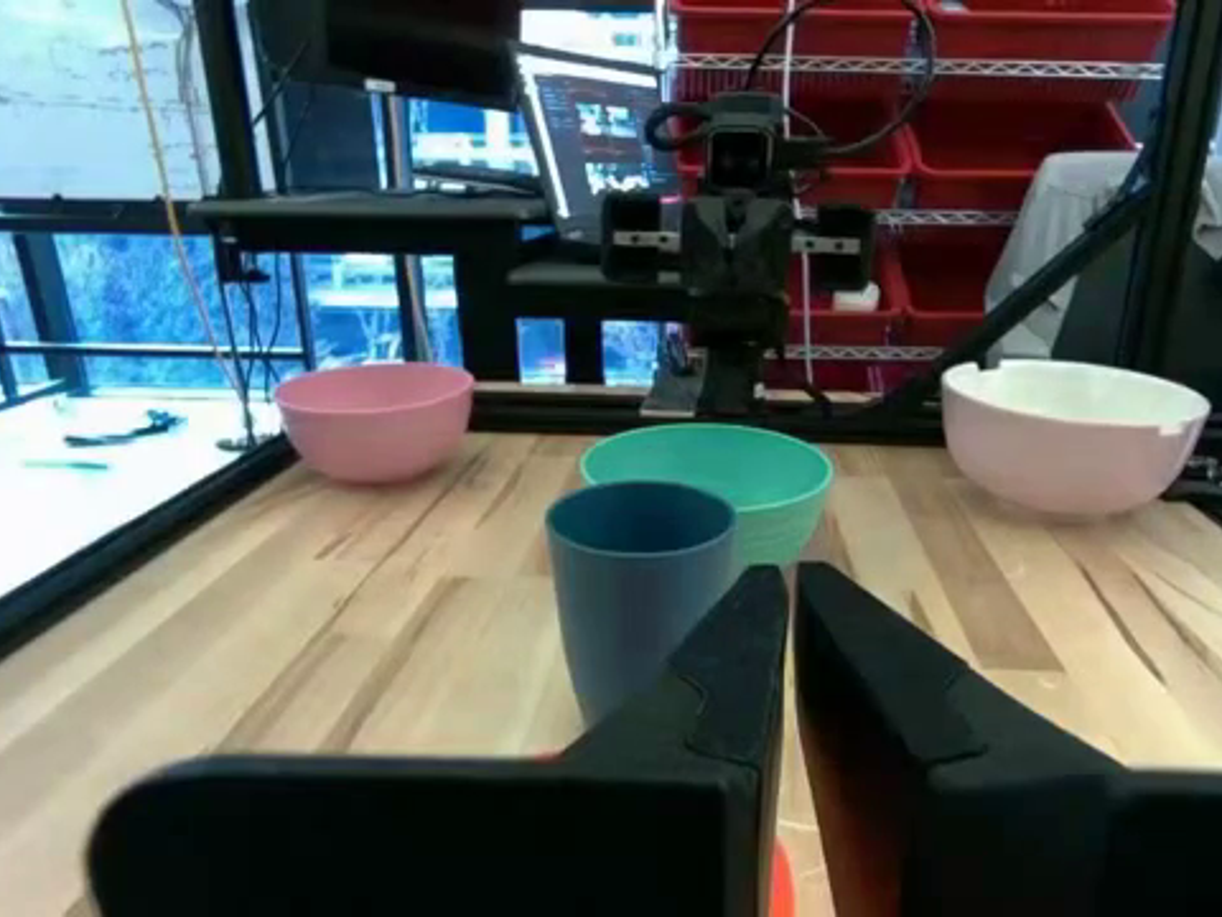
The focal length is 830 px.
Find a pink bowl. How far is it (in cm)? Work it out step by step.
Location: (378, 419)
Endpoints: (286, 424), (467, 424)
Apparent span = 467 - 286 = 181 px
Real span: about 12.7 cm
Depth = focal length * real span / apparent span = 830 * 12.7 / 181 = 58.2 cm
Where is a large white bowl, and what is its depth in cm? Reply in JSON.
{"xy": [1073, 434], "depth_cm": 53.6}
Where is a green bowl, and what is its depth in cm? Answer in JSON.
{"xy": [744, 462], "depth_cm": 49.0}
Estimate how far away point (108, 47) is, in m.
2.754
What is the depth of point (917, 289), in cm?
220.4
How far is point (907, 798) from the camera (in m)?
0.060
